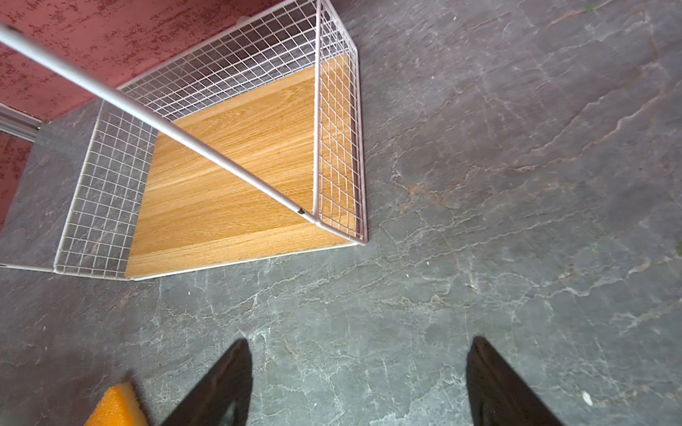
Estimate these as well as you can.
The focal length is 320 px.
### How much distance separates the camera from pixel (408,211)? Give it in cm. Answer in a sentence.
The camera is 26.3 cm from pixel (408,211).

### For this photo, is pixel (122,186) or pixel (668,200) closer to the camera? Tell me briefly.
Pixel (668,200).

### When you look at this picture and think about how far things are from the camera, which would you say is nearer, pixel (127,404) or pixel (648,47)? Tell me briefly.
Looks like pixel (648,47).

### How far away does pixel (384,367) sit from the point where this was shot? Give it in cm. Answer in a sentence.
Its depth is about 24.3 cm.

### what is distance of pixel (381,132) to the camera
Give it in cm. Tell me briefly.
Maybe 29.3 cm.

